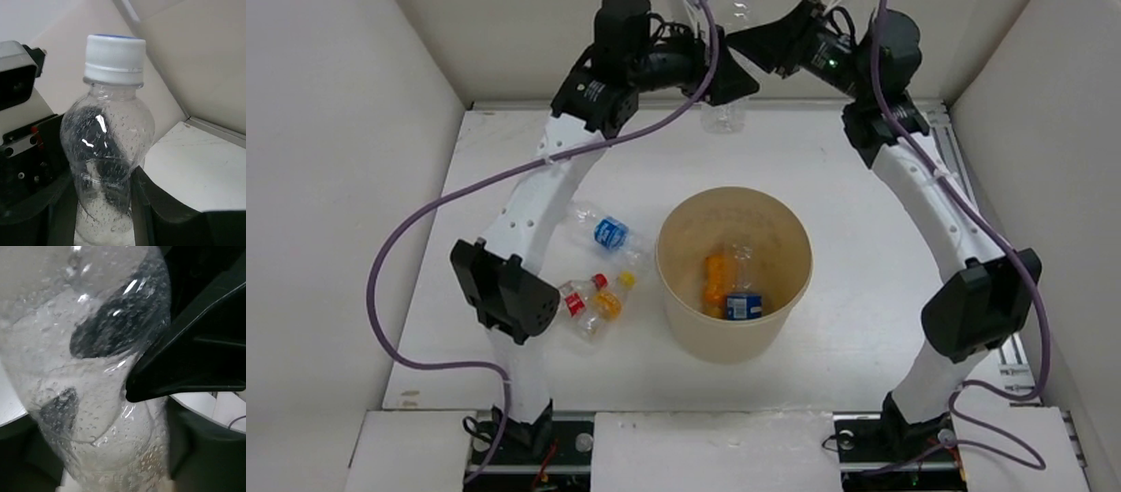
The lateral shift required before the jaws line up with the bottle @ 107,131 is 2 mm to the right.
The camera is separated from the bottle @ 107,131 by 112 mm.
